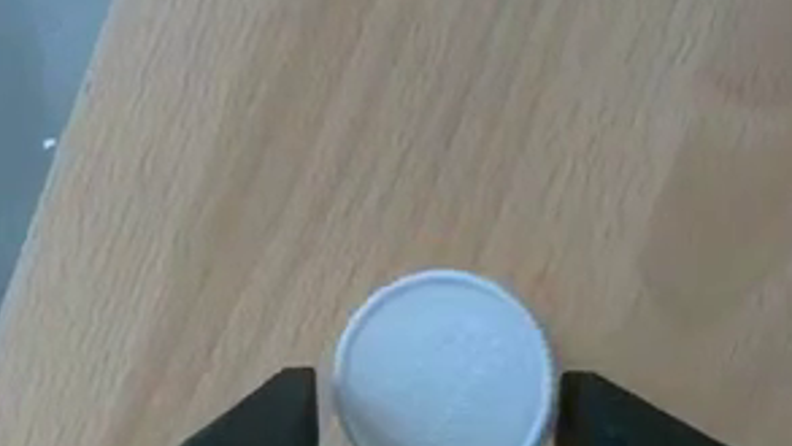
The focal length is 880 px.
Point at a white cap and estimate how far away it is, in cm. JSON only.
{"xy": [441, 366], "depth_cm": 10.1}
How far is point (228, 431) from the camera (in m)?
0.09
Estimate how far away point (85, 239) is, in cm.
17.8
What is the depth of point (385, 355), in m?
0.10
